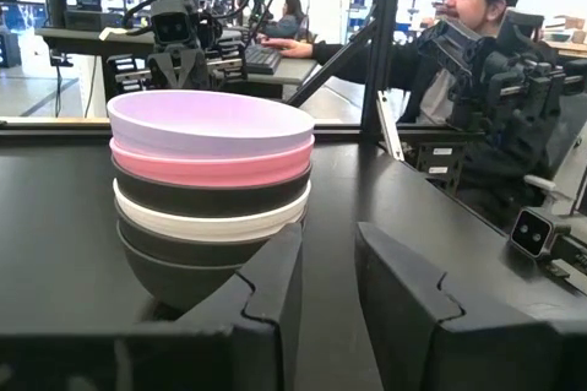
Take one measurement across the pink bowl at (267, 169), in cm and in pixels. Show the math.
True span ≈ 12.7 cm
Edge pixels: (119, 163), (309, 161)
Apparent span = √((309 − 119)² + (163 − 161)²) = 190 px
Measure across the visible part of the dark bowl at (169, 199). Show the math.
True span ≈ 12.5 cm
Edge pixels: (119, 186), (302, 192)
Apparent span = √((302 − 119)² + (192 − 186)²) = 183 px
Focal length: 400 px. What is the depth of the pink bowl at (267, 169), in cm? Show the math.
Depth = focal length × true span ÷ apparent span = 400 × 12.7 ÷ 190 = 26.7 cm
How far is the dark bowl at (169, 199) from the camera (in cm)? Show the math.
Depth = focal length × true span ÷ apparent span = 400 × 12.5 ÷ 183 = 27.3 cm
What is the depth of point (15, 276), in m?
0.352
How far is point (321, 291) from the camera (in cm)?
36.6
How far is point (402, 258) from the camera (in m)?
0.082
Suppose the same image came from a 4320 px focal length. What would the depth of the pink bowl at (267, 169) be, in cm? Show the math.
Depth = focal length × true span ÷ apparent span = 4320 × 12.7 ÷ 190 = 288.8 cm
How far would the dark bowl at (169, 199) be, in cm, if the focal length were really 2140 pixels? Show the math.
Depth = focal length × true span ÷ apparent span = 2140 × 12.5 ÷ 183 = 146.2 cm
